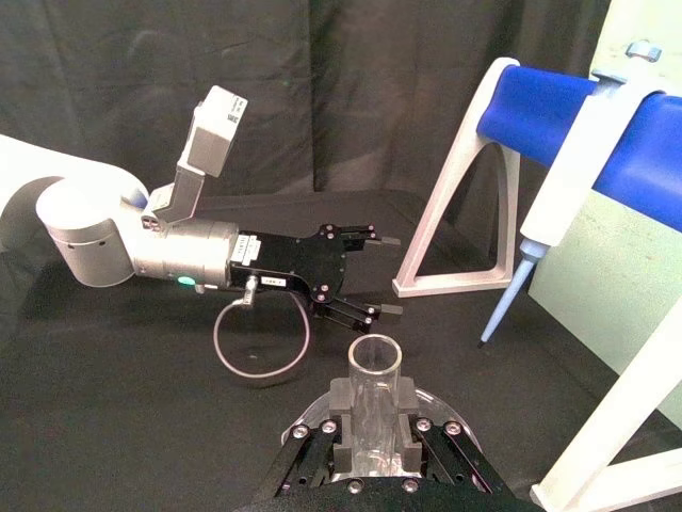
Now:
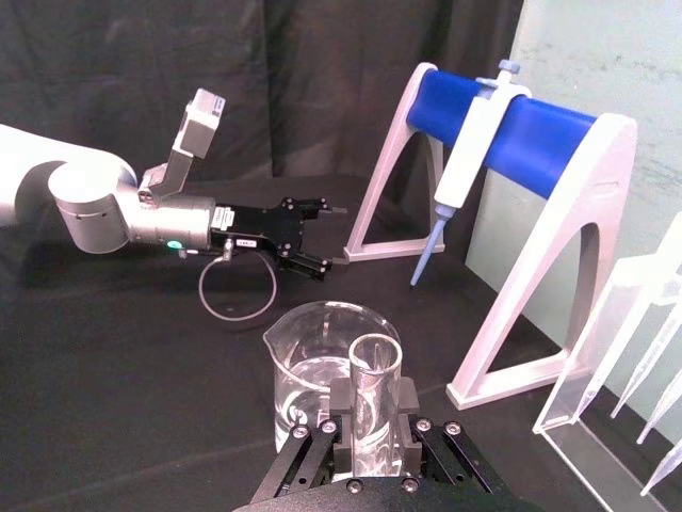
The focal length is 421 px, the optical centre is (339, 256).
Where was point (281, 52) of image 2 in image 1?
[327, 54]
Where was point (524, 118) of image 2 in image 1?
[662, 125]
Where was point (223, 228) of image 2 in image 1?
[245, 263]
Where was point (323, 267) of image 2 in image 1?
[369, 316]
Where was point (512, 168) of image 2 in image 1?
[638, 193]
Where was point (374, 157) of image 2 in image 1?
[428, 171]
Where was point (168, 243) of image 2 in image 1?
[179, 279]
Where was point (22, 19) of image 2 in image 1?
[52, 22]
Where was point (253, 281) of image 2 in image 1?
[283, 319]
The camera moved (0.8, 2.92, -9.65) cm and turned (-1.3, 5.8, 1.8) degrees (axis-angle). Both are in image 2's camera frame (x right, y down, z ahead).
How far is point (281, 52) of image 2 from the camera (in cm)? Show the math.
Same point in image 1: (327, 54)
Lens distortion: small
Corrected for the turn = (327, 54) rotated by (1.3, -5.8, -1.8) degrees = (277, 41)
Disparity in y = 41 - 52 = -11 px
Pixels from centre = 41 - 256 = -215 px
Depth = (focal length * move down - pixels from centre * move ahead) / disparity = (421 * 2.92 - (-215) * (-9.65)) / (-11) = (1229.32 - 2074.75) / (-11) = -845.43 / (-11) = 76.9 cm
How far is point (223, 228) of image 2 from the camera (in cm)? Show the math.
Same point in image 1: (245, 263)
Lens distortion: small
Corrected for the turn = (245, 263) rotated by (1.3, -5.8, -1.8) degrees = (199, 257)
Disparity in y = 257 - 228 = 29 px
Pixels from centre = 257 - 256 = 1 px
Depth = (focal length * move down - pixels from centre * move ahead) / disparity = (421 * 2.92 - 1 * (-9.65)) / 29 = (1229.32 - (-9.65)) / 29 = 1238.97 / 29 = 42.7 cm
